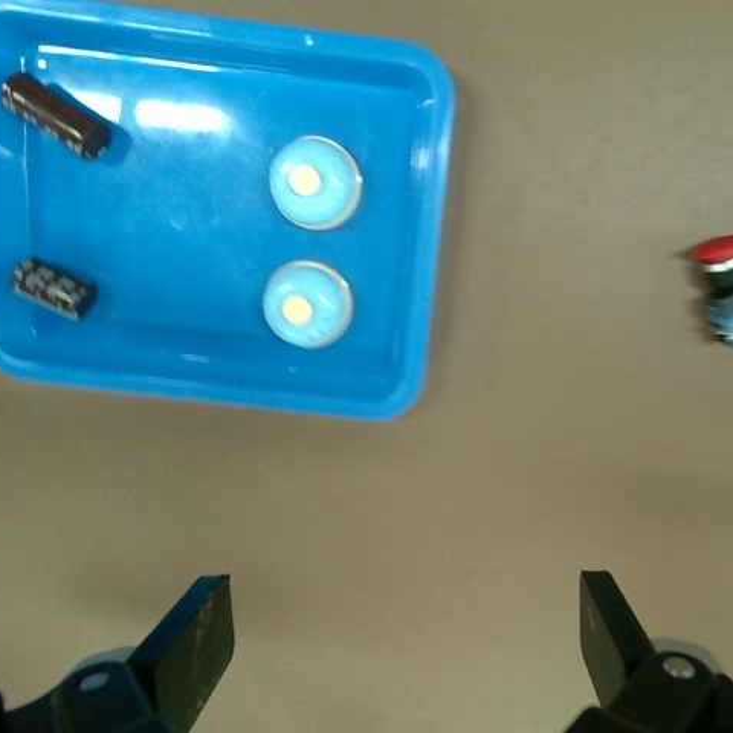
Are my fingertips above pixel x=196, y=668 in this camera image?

yes

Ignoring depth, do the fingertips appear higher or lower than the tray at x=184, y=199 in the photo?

lower

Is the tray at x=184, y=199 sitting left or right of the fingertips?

left

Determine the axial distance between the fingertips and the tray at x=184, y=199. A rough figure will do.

30 cm

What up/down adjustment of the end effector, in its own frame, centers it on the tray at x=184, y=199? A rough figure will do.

up by 15 cm

